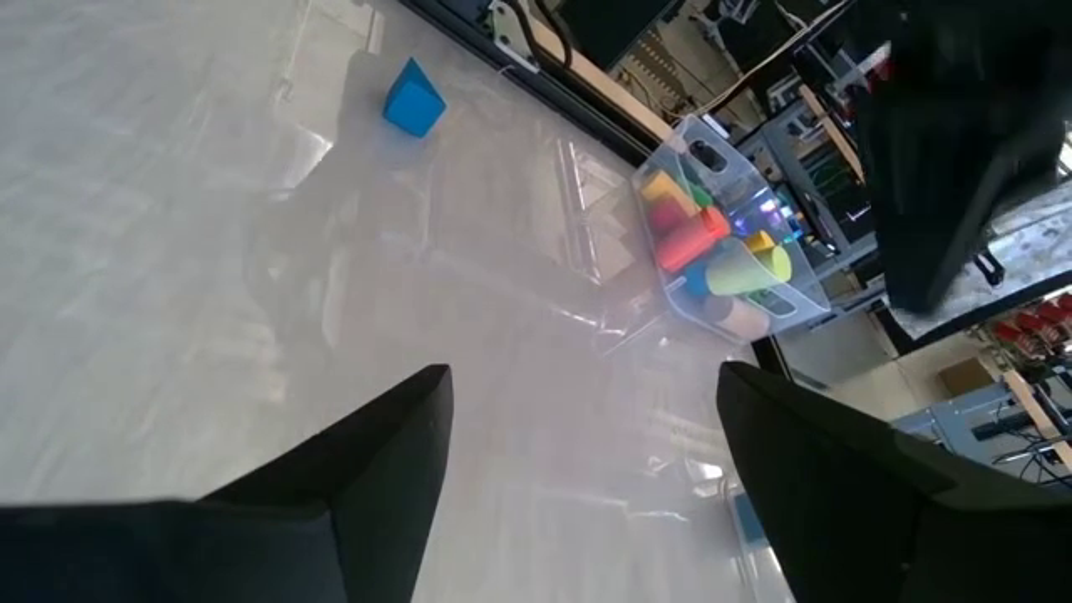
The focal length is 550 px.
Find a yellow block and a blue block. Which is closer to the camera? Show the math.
Yellow block: pixel (660, 185), depth ≈ 51.5 cm
Blue block: pixel (414, 108), depth ≈ 33.5 cm
Compare the depths: 33.5 < 51.5
Answer: blue block
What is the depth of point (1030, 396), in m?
2.215
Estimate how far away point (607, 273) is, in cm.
42.1
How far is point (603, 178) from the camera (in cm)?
51.7
